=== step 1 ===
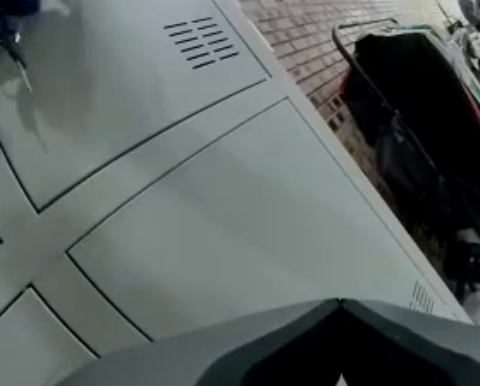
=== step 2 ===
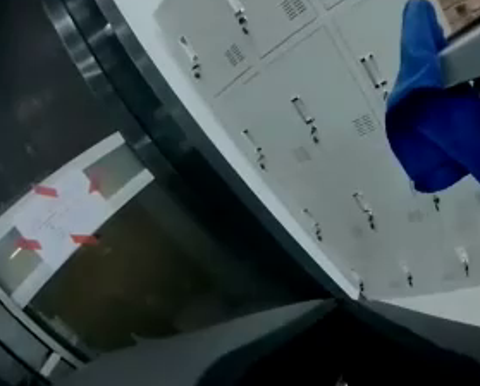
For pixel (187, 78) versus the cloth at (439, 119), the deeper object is pixel (187, 78).
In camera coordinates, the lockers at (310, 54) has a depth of seventy-three centimetres.
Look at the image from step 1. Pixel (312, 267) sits twenty-five centimetres from the camera.
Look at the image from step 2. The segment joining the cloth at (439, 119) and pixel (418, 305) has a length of one hundred forty-one centimetres.
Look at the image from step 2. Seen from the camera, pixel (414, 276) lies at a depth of one hundred eight centimetres.
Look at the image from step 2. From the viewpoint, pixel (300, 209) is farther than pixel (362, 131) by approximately forty centimetres.
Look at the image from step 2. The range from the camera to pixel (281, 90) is eighty-seven centimetres.
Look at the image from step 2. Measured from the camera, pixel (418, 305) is one hundred ten centimetres away.
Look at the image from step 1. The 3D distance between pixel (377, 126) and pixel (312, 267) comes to one hundred centimetres.
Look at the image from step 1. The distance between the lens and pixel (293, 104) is thirty centimetres.
